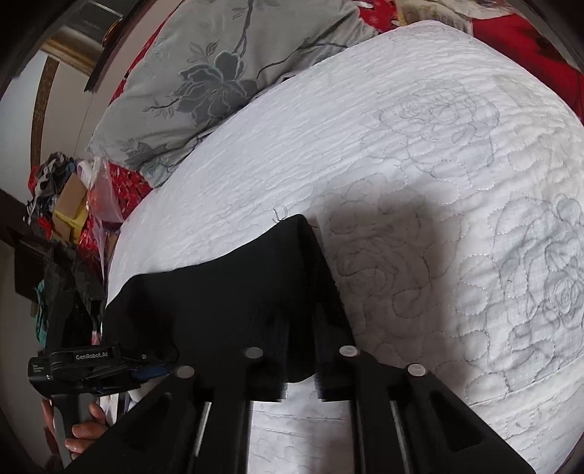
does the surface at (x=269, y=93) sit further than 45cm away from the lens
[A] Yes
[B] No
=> B
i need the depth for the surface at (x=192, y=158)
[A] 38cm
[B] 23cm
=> A
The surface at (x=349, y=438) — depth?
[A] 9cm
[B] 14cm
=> A
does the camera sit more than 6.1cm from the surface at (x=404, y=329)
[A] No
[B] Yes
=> B
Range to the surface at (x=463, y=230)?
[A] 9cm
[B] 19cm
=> A
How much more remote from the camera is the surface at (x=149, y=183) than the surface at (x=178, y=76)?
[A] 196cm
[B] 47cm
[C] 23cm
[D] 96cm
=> C
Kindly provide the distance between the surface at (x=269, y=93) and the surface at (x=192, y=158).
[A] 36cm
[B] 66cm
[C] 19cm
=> C
